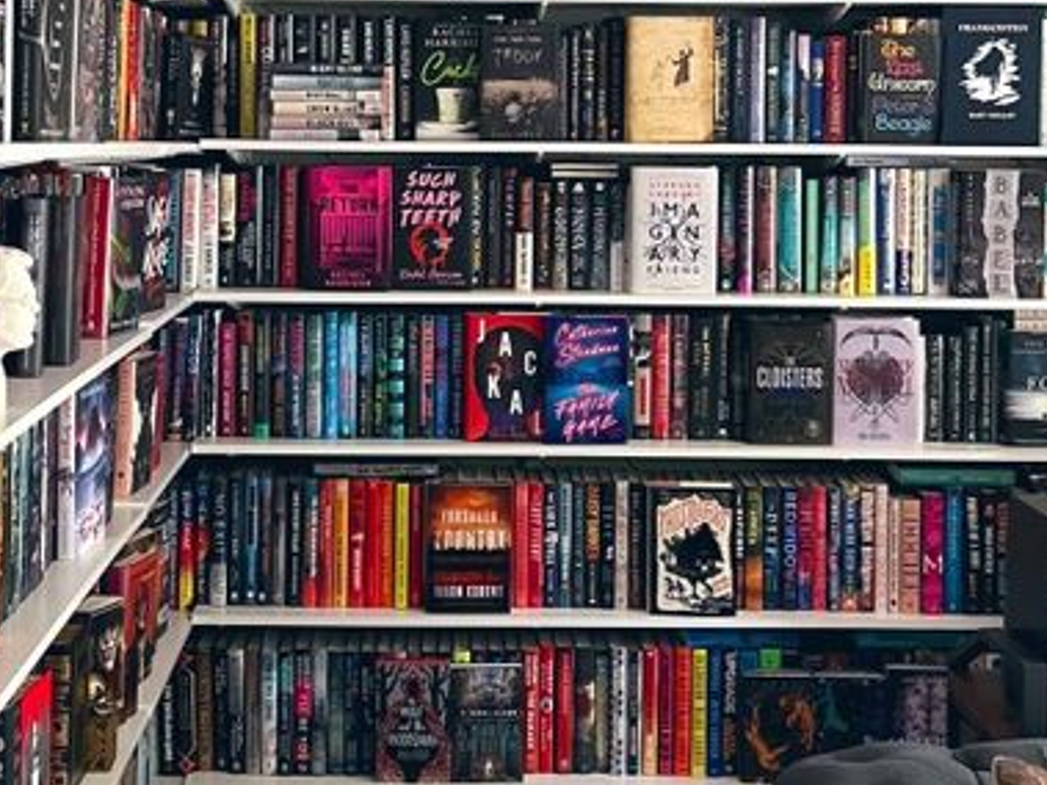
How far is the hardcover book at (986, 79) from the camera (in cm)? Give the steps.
Edges: (994, 11), (993, 148)
Actual size: about 27.6 cm
Size in pixels = sqrt((994 - 993)^2 + (148 - 11)^2) = 137 px
Focal length: about 1670 px
Distance = focal length * actual size / size in pixels = 1670 * 27.6 / 137 = 336.4 cm
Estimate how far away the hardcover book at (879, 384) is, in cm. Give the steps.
Edges: (879, 316), (879, 452)
Actual size: about 27.5 cm
Size in pixels = 452 - 316 = 136 px
Distance = focal length * actual size / size in pixels = 1670 * 27.5 / 136 = 337.7 cm
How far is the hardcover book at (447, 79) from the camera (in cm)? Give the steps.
Edges: (449, 16), (444, 141)
Actual size: about 25.6 cm
Size in pixels = sqrt((449 - 444)^2 + (141 - 16)^2) = 125 px
Distance = focal length * actual size / size in pixels = 1670 * 25.6 / 125 = 342.0 cm
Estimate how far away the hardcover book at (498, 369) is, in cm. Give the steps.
Edges: (504, 311), (501, 443)
Actual size: about 26.6 cm
Size in pixels = sqrt((504 - 501)^2 + (443 - 311)^2) = 132 px
Distance = focal length * actual size / size in pixels = 1670 * 26.6 / 132 = 336.5 cm
